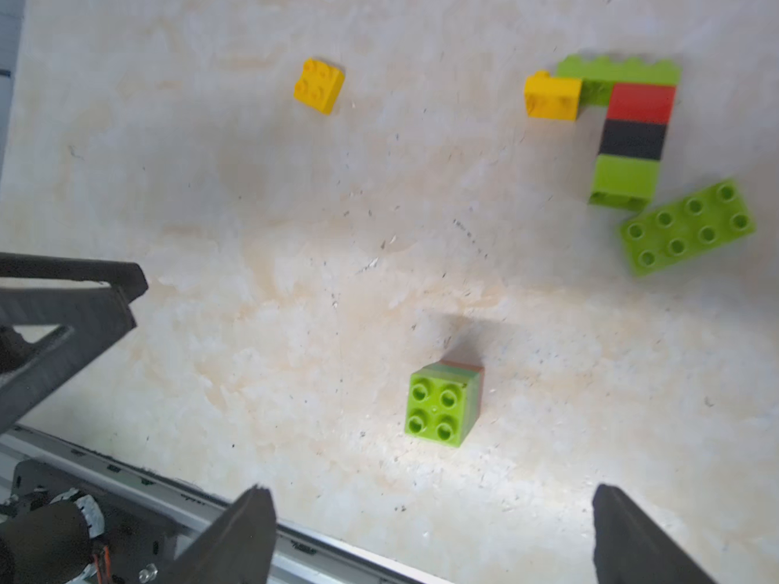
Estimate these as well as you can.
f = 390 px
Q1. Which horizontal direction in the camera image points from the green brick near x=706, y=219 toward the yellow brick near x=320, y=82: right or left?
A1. Left.

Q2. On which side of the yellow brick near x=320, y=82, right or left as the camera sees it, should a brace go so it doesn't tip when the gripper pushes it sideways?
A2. Left.

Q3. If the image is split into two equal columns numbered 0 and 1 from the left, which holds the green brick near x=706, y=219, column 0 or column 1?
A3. Column 1.

